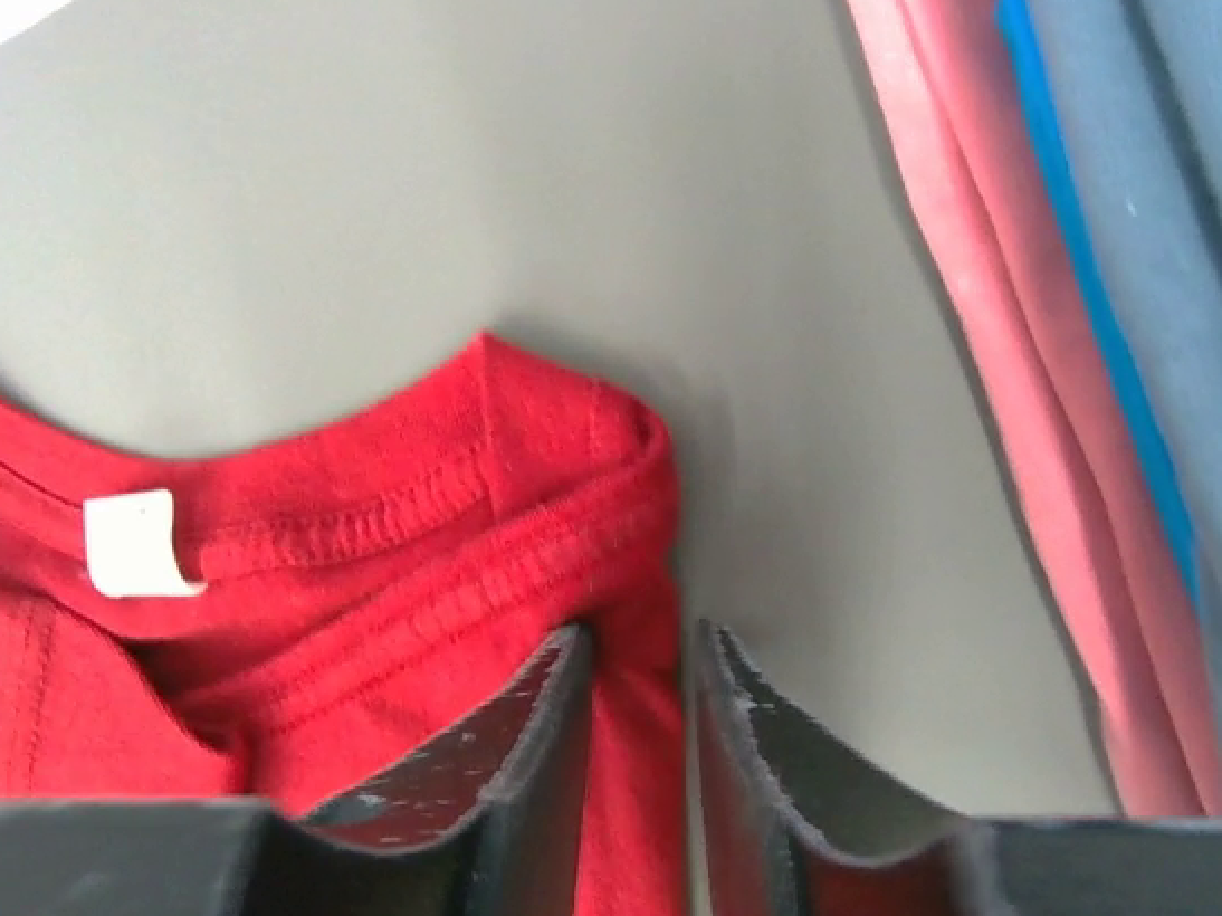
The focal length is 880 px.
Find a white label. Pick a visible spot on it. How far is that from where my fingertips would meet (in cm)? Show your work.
Where the fingertips would meet: at (641, 638), depth ≈ 14.9 cm
White label: at (137, 544), depth ≈ 17.0 cm
Forward = object depth - fingertip depth = 17.0 - 14.9 = 2.1 cm
Right of the fingertips ≈ -10.0 cm
Down from the fingertips ≈ -1.5 cm
Distance = sqrt(forward^2 + right^2 + down^2) = sqrt(2.1^2 + (-10.0)^2 + (-1.5)^2) = 10.3 cm
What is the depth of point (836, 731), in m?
0.15
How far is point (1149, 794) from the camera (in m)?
0.12
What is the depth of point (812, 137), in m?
0.13
